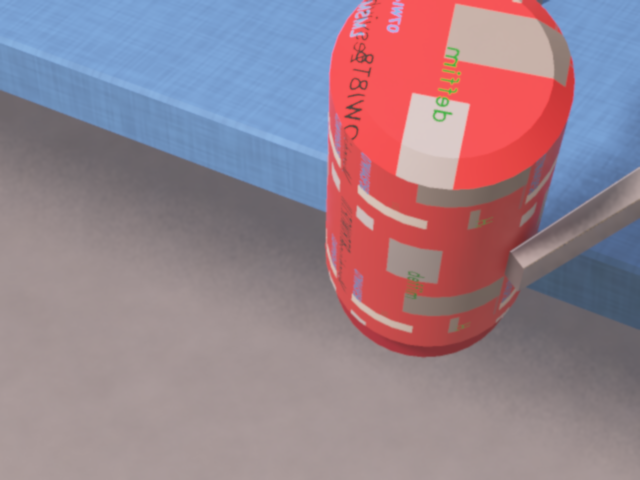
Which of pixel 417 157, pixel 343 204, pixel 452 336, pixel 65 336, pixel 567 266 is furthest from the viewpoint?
pixel 65 336

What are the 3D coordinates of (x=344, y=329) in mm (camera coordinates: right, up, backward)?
(20, -73, -1743)

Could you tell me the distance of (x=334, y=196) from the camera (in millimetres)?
595

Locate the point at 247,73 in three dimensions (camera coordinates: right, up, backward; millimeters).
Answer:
(-30, 68, -864)

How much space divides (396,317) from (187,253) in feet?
3.926

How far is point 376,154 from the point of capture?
0.539 meters

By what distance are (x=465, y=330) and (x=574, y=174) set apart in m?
0.181

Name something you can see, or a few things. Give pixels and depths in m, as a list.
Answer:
- jar (439, 162): 0.534 m

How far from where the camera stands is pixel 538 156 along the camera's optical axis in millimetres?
540

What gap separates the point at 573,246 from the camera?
0.602 m

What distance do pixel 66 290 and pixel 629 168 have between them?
103.7 centimetres

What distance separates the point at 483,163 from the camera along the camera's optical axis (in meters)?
0.535

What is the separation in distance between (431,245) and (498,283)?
4.9cm

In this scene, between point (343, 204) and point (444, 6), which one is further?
point (343, 204)

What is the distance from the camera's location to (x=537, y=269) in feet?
1.972

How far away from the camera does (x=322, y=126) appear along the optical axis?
0.836m

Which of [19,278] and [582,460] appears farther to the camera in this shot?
[19,278]

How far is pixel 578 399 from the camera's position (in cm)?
167.3
